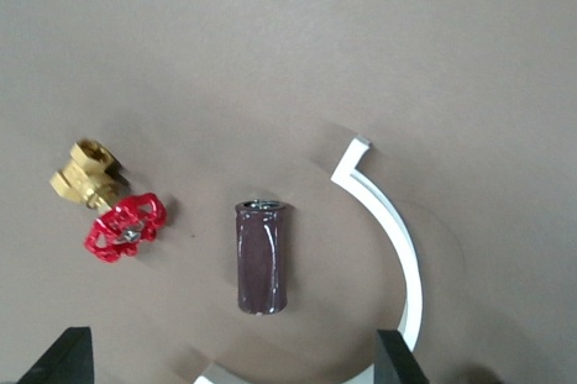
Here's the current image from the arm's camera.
Which image direction, right or left, takes a centred tool toward the red handle?
Left.

Sweeping a sheet leftward across the whole view, which ends up covered last: the capacitor or the red handle?
The red handle.

